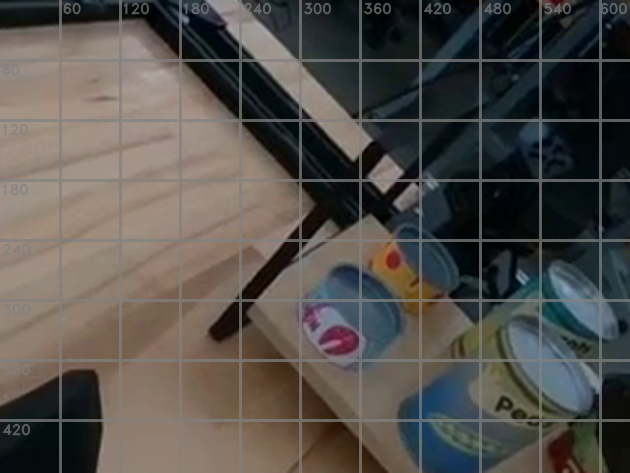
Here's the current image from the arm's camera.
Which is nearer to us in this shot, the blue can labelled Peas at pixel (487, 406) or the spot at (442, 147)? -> the blue can labelled Peas at pixel (487, 406)
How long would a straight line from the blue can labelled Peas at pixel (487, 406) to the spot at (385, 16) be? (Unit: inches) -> 129in
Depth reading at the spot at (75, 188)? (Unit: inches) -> 20in
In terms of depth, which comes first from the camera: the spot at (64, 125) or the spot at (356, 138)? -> the spot at (64, 125)
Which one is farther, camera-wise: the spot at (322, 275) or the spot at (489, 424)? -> the spot at (322, 275)
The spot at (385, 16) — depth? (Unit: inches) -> 137in
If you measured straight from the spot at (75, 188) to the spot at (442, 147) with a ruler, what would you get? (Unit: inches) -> 11in
